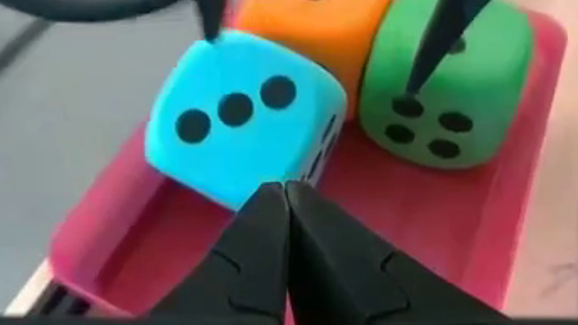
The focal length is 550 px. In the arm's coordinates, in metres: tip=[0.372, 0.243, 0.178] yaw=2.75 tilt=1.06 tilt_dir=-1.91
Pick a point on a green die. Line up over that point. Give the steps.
Green die: at (452, 86)
Spot straight below the gripper: below the image
Gap right in the image ~ 0.087 m
Gap up in the image ~ 0.129 m
Image right, in the arm's axes = (cos(yaw), sin(yaw)) = (cos(2.75), sin(2.75)) = (-0.924, 0.382)
Image up, in the arm's axes = (-sin(yaw), cos(yaw)) = (-0.382, -0.924)
Move = gap right * image right + gap up * image up = 0.087 * (-0.924, 0.382) + 0.129 * (-0.382, -0.924) = (-0.130, -0.086) m
Target = tip + move = (0.372, 0.243) + (-0.130, -0.086) = (0.242, 0.157) m
Length of the move = sqrt((-0.130)**2 + (-0.086)**2) = 0.156 m
Lined up before the move (within 0.02 m)? 0.156 >= 0.02, so no
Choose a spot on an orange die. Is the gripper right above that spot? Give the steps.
Orange die: at (315, 10)
Spot straight below the gripper: below the image
Gap right in the image ~ 0.024 m
Gap up in the image ~ 0.184 m
Image right, in the arm's axes = (cos(yaw), sin(yaw)) = (cos(2.75), sin(2.75)) = (-0.924, 0.382)
Image up, in the arm's axes = (-sin(yaw), cos(yaw)) = (-0.382, -0.924)
Move = gap right * image right + gap up * image up = 0.024 * (-0.924, 0.382) + 0.184 * (-0.382, -0.924) = (-0.092, -0.161) m
Target = tip + move = (0.372, 0.243) + (-0.092, -0.161) = (0.280, 0.082) m
Length of the move = sqrt((-0.092)**2 + (-0.161)**2) = 0.185 m
Lined up (within 0.02 m)? 0.185 >= 0.02, so no
